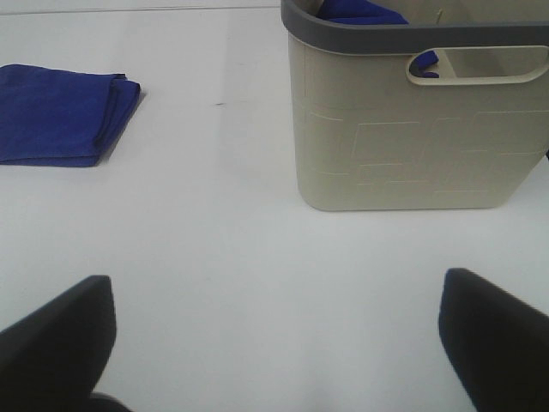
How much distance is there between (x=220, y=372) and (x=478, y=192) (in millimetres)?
277

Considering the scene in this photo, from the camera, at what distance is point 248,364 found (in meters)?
0.338

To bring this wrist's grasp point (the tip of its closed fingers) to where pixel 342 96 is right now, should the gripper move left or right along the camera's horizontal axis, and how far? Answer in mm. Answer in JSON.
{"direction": "right", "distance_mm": 47}

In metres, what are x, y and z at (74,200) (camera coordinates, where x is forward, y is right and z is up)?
(0.446, -0.207, -0.009)

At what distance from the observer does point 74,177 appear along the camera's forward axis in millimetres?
467

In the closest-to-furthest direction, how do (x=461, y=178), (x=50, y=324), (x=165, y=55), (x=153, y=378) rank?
(x=50, y=324) → (x=153, y=378) → (x=461, y=178) → (x=165, y=55)

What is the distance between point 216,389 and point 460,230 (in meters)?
0.264

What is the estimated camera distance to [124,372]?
1.104 ft

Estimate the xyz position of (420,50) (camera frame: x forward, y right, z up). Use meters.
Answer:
(0.259, 0.088, 0.085)

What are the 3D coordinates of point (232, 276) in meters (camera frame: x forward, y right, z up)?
(0.387, -0.038, -0.077)

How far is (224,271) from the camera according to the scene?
0.391 metres

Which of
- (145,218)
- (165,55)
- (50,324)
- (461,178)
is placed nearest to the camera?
(50,324)

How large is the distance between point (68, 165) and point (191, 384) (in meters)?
0.280

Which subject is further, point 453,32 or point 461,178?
point 461,178

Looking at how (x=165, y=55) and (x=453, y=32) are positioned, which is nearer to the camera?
(x=453, y=32)

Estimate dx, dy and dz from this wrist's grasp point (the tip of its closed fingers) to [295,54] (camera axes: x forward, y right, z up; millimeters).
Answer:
(176, 14, 125)

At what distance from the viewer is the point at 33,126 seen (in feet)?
1.633

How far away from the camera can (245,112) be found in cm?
53.0

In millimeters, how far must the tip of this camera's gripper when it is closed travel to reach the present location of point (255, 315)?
255

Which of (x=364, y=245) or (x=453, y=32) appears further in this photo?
(x=364, y=245)

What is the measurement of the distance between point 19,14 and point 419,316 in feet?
2.403

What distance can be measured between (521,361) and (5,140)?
54.3cm

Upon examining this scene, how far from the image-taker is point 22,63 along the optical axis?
0.602 metres

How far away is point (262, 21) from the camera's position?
0.664 m

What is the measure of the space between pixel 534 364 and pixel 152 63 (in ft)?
1.961

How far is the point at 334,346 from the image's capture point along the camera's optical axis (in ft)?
1.134

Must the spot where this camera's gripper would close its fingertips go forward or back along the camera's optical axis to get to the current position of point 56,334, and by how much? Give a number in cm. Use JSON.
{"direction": "back", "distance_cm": 3.0}
